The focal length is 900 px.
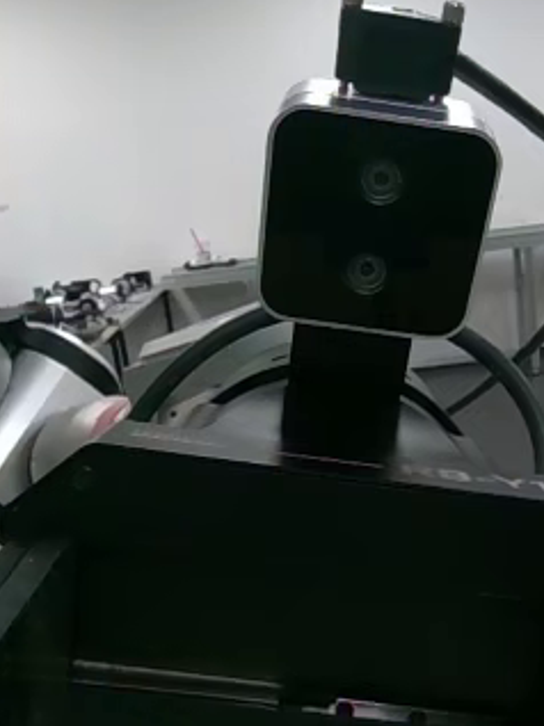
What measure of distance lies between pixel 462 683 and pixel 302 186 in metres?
0.094

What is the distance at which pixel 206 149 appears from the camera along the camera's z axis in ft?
15.770

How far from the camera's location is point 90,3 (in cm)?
470.3

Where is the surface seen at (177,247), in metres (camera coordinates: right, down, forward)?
(-0.496, -0.609, 4.923)

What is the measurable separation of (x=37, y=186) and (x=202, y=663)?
16.327 feet

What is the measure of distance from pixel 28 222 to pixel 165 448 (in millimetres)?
4989

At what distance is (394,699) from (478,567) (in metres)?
0.030

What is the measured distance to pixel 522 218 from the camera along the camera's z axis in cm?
477.3

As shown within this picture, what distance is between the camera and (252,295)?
16.077ft

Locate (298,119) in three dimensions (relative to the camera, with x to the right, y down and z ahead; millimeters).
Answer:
(5, -41, 156)

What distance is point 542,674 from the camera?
156mm

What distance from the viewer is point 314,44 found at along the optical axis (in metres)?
4.666

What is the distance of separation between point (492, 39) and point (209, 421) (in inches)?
190.19

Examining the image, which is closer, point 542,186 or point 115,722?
point 115,722

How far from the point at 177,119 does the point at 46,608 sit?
15.871ft

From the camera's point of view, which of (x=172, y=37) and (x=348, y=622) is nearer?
(x=348, y=622)

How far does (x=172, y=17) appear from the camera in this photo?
15.395 ft

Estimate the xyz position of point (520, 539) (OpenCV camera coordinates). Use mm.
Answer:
(43, 31, 152)

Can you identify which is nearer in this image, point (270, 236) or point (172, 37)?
point (270, 236)

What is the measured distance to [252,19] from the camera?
15.313ft

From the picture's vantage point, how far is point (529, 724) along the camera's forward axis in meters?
0.157
